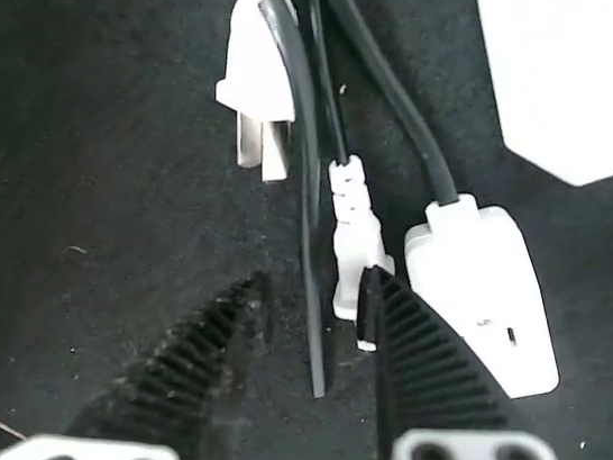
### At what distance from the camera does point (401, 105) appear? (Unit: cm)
12.1 cm

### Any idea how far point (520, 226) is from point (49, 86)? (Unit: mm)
127 mm

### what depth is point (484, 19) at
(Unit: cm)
11.1 cm

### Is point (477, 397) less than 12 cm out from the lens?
yes

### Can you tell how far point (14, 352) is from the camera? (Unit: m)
0.178 m

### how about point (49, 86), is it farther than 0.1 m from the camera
yes

